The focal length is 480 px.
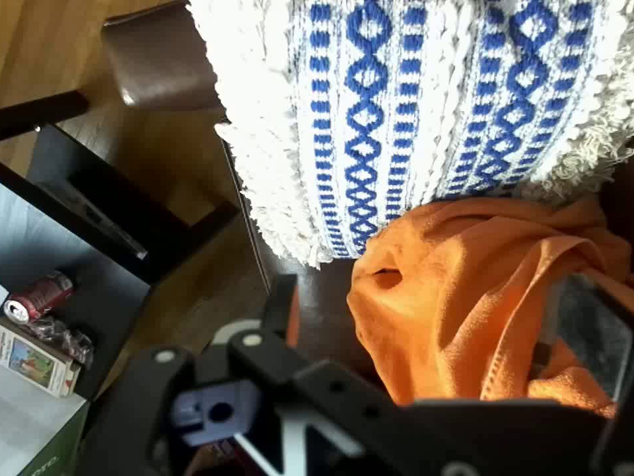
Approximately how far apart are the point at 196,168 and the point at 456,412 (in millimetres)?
1383

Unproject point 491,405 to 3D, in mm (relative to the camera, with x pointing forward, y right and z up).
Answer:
(98, 36, -34)

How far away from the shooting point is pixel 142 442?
0.085 m

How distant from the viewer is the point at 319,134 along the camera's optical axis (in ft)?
1.633

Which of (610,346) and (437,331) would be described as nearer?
(610,346)

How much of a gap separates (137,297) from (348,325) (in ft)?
1.556

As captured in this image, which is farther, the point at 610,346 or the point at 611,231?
the point at 611,231

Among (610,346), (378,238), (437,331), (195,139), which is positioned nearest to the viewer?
(610,346)

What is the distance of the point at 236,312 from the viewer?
5.548 feet

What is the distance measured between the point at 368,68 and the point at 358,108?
0.141 feet

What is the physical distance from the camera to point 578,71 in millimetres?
418

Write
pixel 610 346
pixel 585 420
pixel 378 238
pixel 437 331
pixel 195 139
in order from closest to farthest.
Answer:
1. pixel 585 420
2. pixel 610 346
3. pixel 437 331
4. pixel 378 238
5. pixel 195 139

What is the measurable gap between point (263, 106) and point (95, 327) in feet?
2.758

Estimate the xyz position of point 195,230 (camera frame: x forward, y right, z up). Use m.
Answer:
(1.250, -0.311, 0.019)

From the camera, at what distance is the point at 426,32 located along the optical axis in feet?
1.307

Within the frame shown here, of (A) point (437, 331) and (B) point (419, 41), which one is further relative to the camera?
(A) point (437, 331)

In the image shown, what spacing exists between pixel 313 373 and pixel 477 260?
18.08 inches

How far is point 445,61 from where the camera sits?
413mm

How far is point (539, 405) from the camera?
0.319 ft

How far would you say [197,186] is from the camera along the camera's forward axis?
4.692ft

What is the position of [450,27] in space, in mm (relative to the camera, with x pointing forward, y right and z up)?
(392, 109, 171)

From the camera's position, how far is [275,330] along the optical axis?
0.127 metres

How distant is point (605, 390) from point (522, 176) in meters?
0.464
